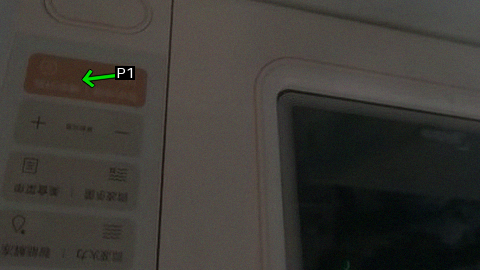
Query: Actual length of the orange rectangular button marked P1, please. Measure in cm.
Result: 5.9 centimeters
